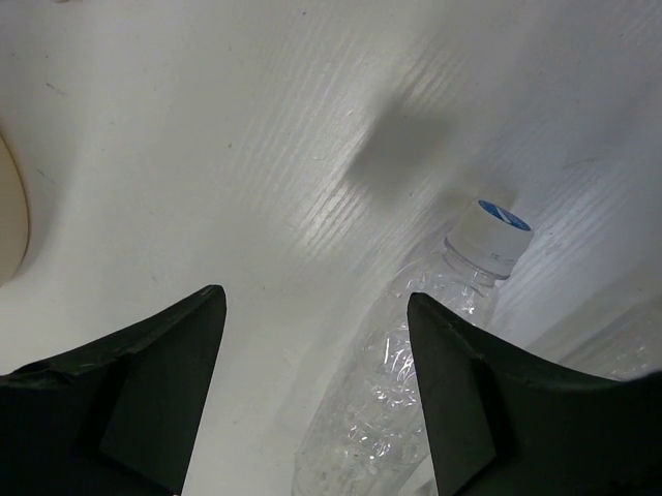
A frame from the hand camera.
Q1. Has pixel <348, 238> got more than 5.5 inches of space between it and the camera?
A1. Yes.

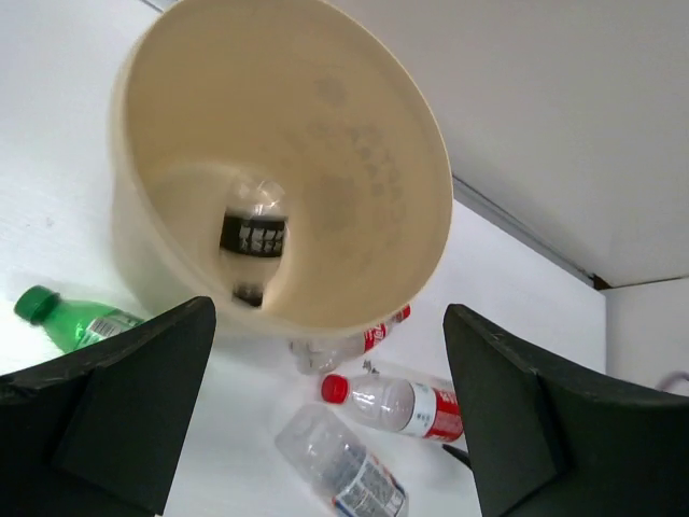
Q2. Has pixel <198, 229> got more than 9 inches of space between it and the camera?
A2. Yes.

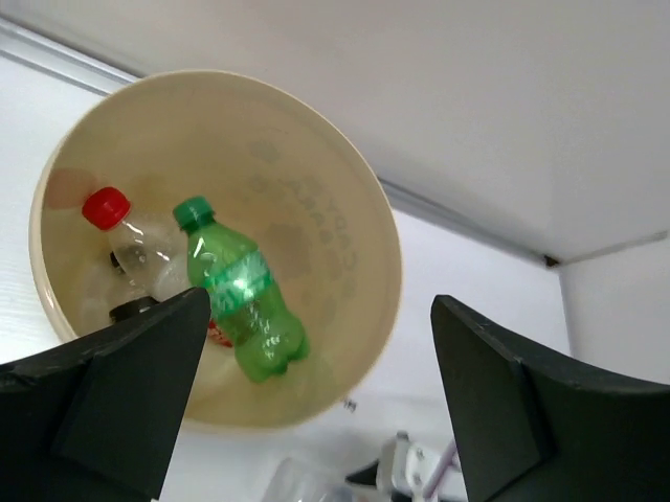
Q3. Has pixel <492, 404> got more than 2 inches of space between it and the camera?
A3. Yes.

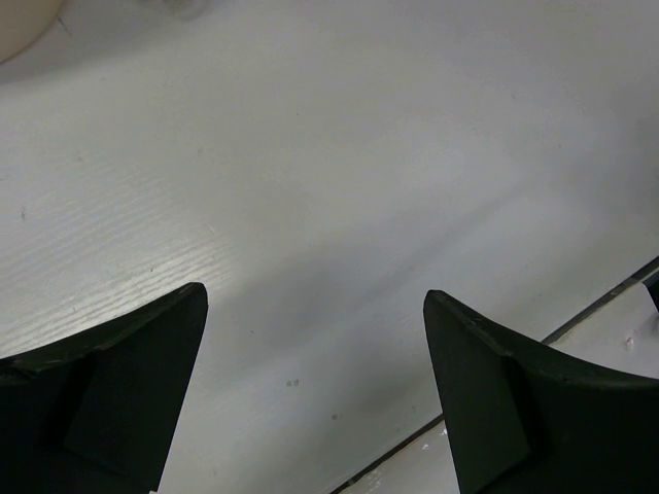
Q4. Has pixel <457, 279> got more than 6 inches of space between it and the camera?
A4. Yes.

